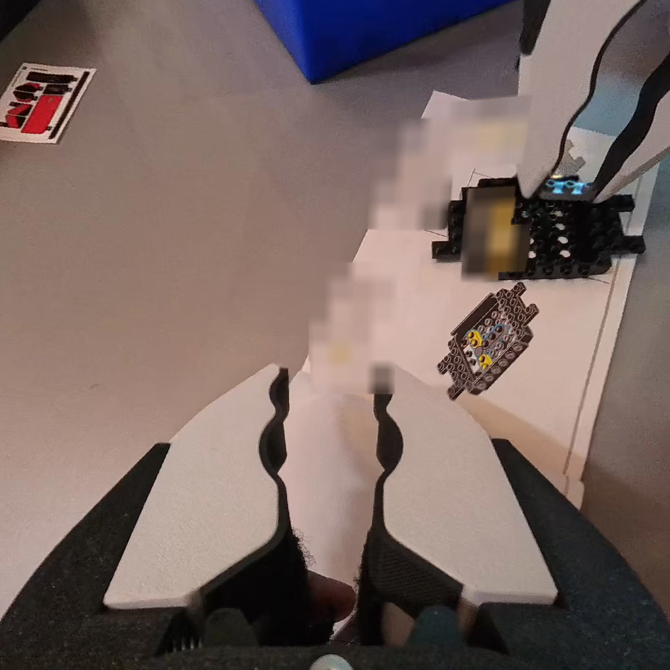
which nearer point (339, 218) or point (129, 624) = point (129, 624)
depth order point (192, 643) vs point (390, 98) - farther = point (390, 98)
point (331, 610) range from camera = 143 mm
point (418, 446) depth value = 89 mm
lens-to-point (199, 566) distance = 62 mm
